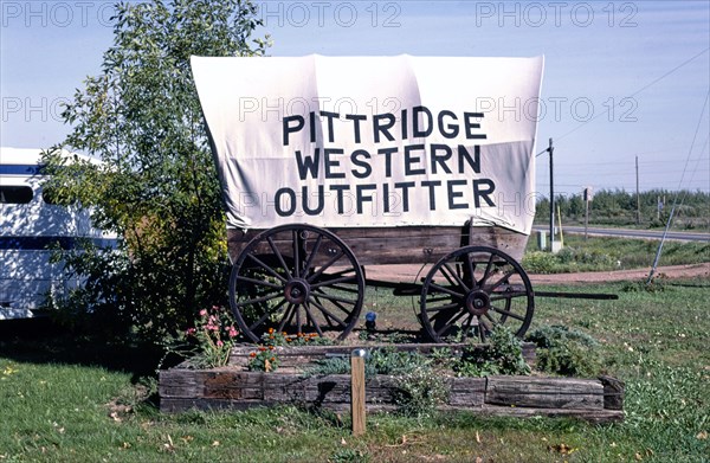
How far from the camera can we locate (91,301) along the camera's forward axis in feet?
37.6

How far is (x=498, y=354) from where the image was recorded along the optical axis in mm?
8891

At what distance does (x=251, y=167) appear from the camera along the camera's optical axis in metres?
9.94

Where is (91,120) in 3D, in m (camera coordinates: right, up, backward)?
(-3.12, 1.32, -11.28)

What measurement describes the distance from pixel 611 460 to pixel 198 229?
5695 mm

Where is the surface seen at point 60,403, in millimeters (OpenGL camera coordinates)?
(-2810, -1640, -9102)

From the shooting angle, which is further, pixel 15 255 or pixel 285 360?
pixel 15 255

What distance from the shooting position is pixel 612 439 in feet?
25.5

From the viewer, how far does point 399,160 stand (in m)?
9.91

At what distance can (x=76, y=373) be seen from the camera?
10516 millimetres

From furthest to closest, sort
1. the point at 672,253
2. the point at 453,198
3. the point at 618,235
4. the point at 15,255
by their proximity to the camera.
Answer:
the point at 618,235 → the point at 672,253 → the point at 15,255 → the point at 453,198

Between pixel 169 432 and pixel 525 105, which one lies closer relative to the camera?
pixel 169 432

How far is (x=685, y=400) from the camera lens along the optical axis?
8891 millimetres

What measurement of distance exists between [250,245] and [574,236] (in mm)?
35162

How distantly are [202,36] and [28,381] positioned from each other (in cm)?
454

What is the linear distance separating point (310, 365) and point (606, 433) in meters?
2.82

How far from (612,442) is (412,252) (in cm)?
311

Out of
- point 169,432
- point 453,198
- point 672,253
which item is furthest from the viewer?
point 672,253

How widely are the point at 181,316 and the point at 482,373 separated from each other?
421cm

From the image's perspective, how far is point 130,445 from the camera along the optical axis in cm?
766

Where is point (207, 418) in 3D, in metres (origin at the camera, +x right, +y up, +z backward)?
(-1.29, -1.64, -8.36)

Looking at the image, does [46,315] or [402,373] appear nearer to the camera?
[402,373]

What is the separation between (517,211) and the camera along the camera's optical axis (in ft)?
33.0
